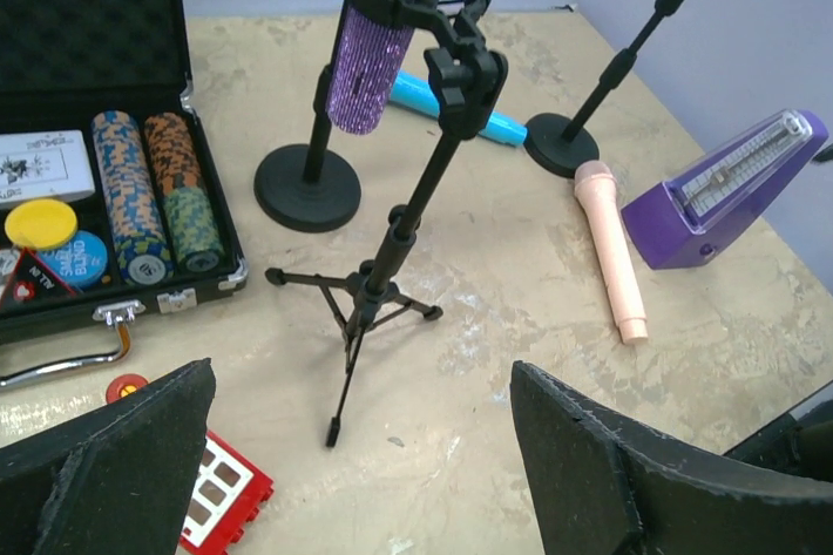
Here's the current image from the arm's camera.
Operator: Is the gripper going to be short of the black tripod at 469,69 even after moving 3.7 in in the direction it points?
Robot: yes
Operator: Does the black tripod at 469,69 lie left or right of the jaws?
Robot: right
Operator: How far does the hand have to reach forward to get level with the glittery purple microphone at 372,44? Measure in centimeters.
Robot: approx. 19.6 cm
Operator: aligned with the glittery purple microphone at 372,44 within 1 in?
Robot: yes
